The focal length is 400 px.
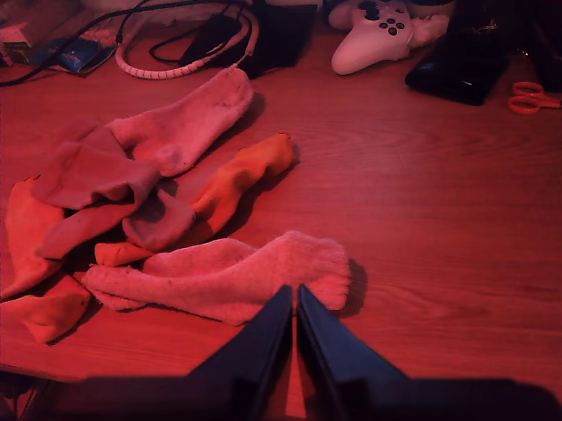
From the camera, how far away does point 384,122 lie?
1.448 feet

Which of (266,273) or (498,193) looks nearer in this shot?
(266,273)

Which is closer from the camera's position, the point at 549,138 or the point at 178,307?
the point at 178,307

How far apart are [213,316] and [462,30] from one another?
44.4 cm

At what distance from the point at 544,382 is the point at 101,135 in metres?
0.48

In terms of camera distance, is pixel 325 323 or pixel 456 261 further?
pixel 456 261

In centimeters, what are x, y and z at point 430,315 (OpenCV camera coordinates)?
(11.0, 7.8, 29.4)

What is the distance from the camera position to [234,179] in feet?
1.20

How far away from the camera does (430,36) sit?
1.698ft

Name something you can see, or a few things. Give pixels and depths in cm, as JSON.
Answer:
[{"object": "orange sock", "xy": [242, 176], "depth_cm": 37.2}, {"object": "white game controller", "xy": [378, 35], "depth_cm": 49.1}, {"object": "pale pink sock", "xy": [238, 277], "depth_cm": 27.4}]

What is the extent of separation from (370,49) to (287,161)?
0.20 m

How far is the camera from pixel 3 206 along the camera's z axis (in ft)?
1.46

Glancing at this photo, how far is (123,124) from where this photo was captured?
18.23 inches

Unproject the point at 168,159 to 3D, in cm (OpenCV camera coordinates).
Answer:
(-12.4, -5.7, 44.6)

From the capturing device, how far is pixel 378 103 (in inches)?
18.27

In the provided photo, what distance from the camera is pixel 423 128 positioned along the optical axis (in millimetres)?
425

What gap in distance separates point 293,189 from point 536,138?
245 millimetres

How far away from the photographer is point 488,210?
346 mm
